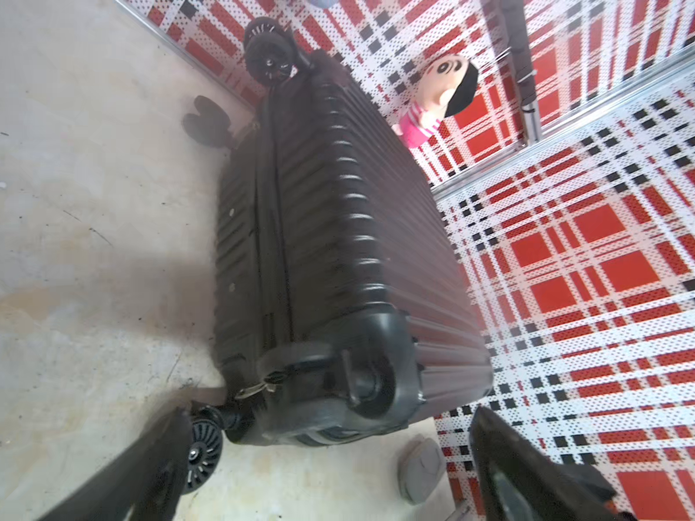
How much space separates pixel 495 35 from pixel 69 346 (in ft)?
2.506

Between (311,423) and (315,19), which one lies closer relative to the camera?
(311,423)

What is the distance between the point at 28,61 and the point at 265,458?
0.455m

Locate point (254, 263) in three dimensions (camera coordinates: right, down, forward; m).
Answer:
(-0.092, 0.003, 0.280)

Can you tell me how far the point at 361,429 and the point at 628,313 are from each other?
0.687 metres

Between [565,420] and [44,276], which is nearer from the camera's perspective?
[44,276]

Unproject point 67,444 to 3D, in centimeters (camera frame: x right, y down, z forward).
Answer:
(-20.4, 12.5, 19.9)

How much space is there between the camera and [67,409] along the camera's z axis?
0.206m

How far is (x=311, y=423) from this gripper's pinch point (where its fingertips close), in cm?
8.4

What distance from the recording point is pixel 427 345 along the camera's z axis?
0.824ft

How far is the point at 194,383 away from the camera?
11.43 inches

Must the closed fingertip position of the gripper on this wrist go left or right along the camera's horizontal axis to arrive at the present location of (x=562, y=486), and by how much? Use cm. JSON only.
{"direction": "right", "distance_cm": 5.2}

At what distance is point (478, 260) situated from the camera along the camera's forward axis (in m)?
0.831

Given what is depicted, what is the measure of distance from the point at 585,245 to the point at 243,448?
2.582ft

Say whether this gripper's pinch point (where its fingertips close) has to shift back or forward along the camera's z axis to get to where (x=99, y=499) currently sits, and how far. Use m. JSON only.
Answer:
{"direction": "back", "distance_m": 0.037}

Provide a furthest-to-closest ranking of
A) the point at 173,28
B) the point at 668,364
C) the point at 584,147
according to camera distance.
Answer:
1. the point at 584,147
2. the point at 668,364
3. the point at 173,28

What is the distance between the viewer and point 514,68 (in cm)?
58.4

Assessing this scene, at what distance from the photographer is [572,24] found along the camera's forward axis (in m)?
0.568

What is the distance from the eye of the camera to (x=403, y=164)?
437 mm

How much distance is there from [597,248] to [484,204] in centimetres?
27.0

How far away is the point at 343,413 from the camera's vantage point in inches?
6.92

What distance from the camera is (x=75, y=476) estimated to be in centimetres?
19.8

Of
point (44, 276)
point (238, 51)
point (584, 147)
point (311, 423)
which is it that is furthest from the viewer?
point (584, 147)

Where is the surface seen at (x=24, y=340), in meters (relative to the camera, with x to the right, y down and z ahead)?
(-0.238, 0.055, 0.199)

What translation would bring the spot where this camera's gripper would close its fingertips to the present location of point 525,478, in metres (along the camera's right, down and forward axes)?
(0.047, -0.002, -0.025)

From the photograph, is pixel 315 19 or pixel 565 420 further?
pixel 565 420

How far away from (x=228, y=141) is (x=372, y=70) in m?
0.337
